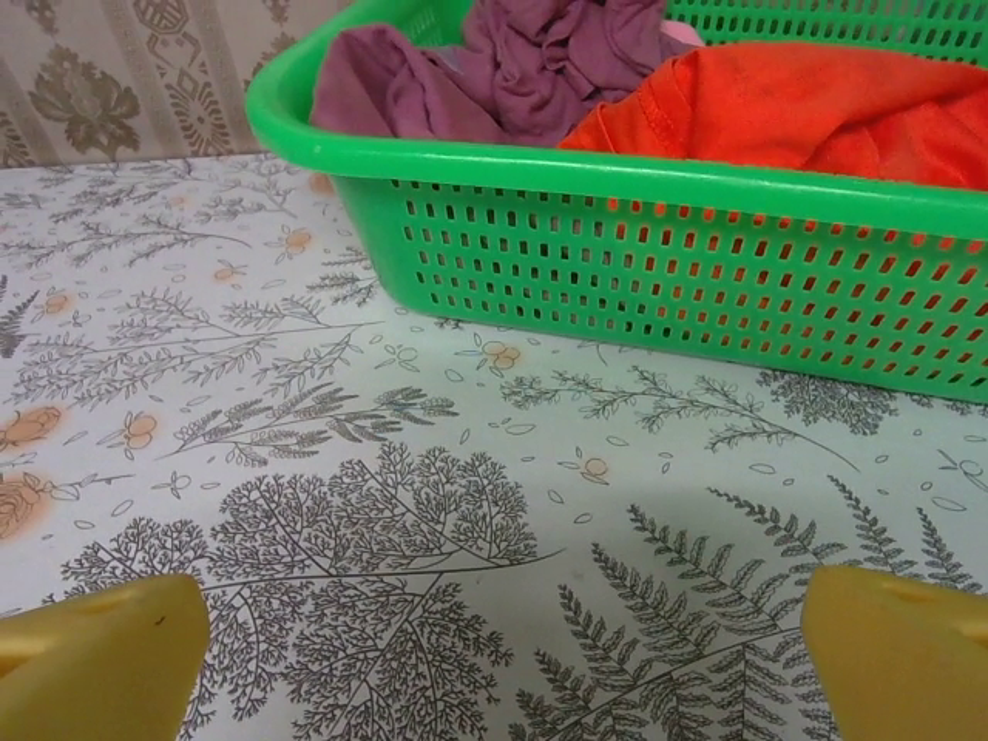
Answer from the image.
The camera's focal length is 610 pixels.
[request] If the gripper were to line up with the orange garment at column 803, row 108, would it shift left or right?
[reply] Right
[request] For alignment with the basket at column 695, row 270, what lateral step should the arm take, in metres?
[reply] 0.067 metres right
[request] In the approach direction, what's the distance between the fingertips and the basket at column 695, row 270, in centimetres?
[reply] 13.0 centimetres
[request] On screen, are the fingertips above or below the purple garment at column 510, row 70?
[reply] Below
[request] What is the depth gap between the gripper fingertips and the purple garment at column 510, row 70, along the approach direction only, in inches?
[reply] 11.1 inches
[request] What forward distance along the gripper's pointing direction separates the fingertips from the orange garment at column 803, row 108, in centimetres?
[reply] 17.3 centimetres
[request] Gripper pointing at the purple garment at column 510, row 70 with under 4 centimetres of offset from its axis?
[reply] No
